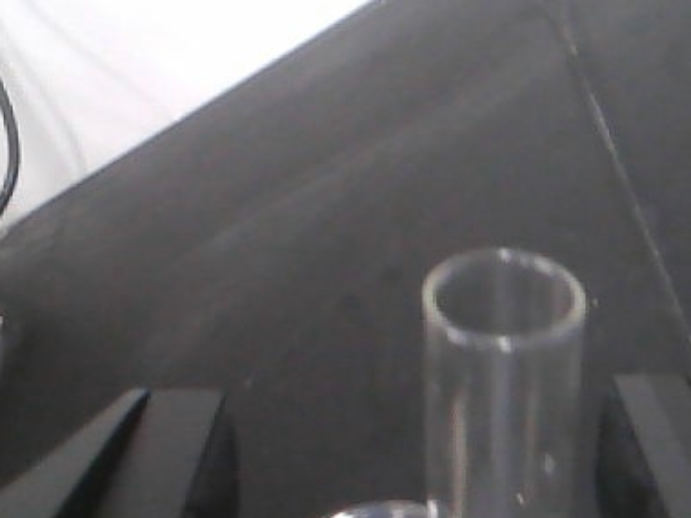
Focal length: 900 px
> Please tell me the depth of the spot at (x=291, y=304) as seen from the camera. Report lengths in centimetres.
The scene depth at the spot at (x=291, y=304) is 43.5 centimeters.
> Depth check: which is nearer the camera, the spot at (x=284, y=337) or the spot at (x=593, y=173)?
Depth-wise, of the spot at (x=284, y=337) and the spot at (x=593, y=173), the nearer is the spot at (x=593, y=173).
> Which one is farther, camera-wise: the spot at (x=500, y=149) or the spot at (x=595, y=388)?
Comparing the spot at (x=500, y=149) with the spot at (x=595, y=388), the object at greater depth is the spot at (x=500, y=149).
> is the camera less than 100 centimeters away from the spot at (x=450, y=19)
Yes
